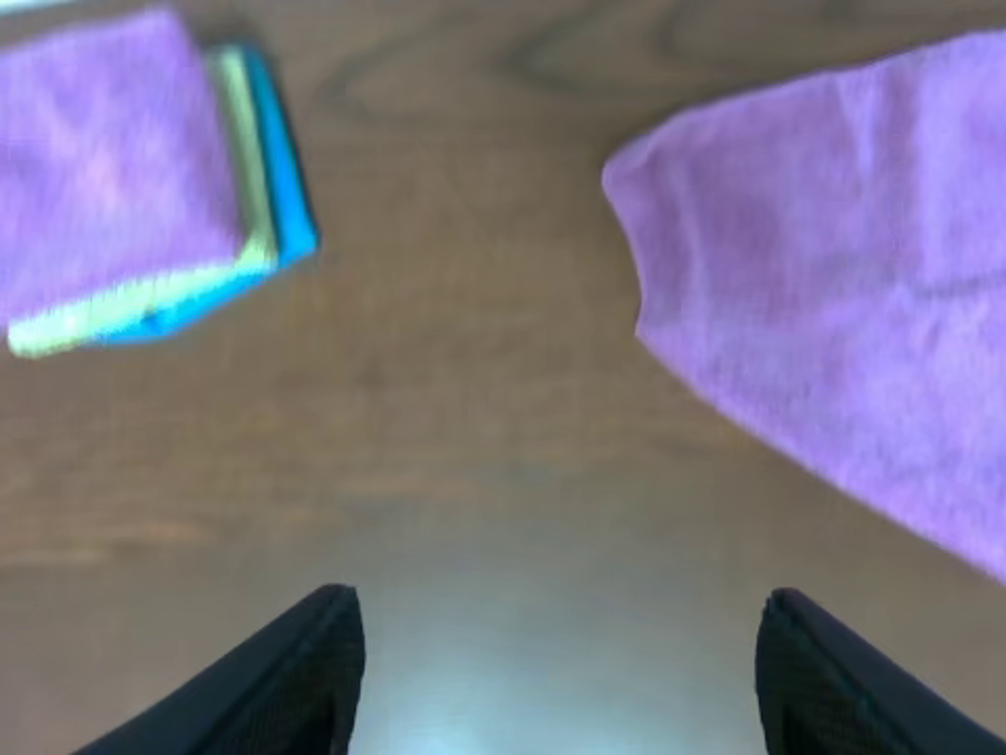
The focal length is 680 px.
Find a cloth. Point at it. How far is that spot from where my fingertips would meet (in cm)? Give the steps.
Where the fingertips would meet: at (545, 619), depth ≈ 9.5 cm
Cloth: at (908, 303), depth ≈ 37.1 cm
Ahead = object depth - fingertip depth = 37.1 - 9.5 = 27.6 cm
Right of the fingertips ≈ 19.6 cm
Down from the fingertips ≈ -7.5 cm
Straight-line distance = √(ahead² + right² + down²) = √(27.6² + 19.6² + (-7.5)²) = 34.7 cm
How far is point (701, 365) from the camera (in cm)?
37.3
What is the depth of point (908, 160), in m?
0.39
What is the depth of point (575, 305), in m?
0.39
